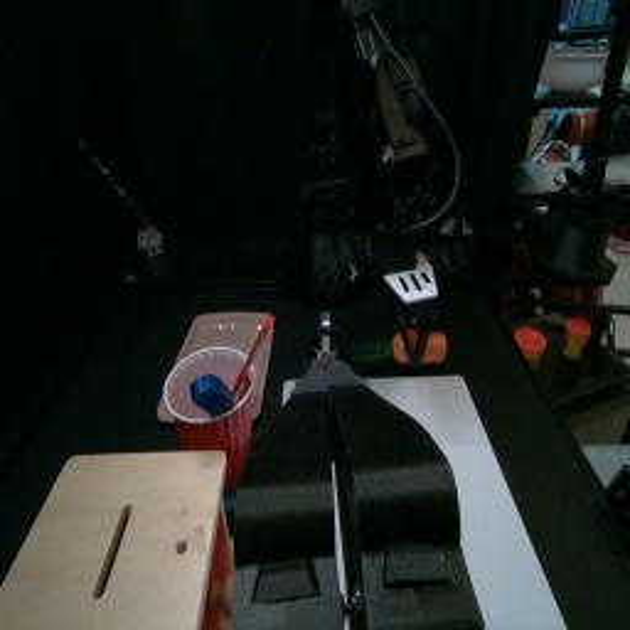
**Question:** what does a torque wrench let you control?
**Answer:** it lets you control how much turning force you put on a bolt or nut.

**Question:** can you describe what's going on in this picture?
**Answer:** a black gripper reaches out over a dark table that has a red cup, a wooden box with a slot in it and a flat pale board on it. a white slotted spatula head and an orange object sit further back, and there's a robot arm in the dark behind them. off to the right you can see a cluttered area with shelves and some red-lidded containers.

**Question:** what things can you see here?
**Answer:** there's a black gripper, a red cup with a blue scoop-like thing in it, a wooden box, a pinkish tray, a pale flat board, a slotted spatula and an orange object.

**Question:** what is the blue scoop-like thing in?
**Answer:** the red cup

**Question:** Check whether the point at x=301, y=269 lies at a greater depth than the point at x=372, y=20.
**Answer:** yes

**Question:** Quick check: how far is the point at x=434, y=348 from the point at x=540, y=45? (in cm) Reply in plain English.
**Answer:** I'd say 55 centimetres.

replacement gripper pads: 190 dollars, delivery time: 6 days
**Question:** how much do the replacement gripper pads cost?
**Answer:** the replacement gripper pads cost 190 dollars.

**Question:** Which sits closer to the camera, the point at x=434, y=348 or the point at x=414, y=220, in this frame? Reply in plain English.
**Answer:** The point at x=414, y=220 is nearer.

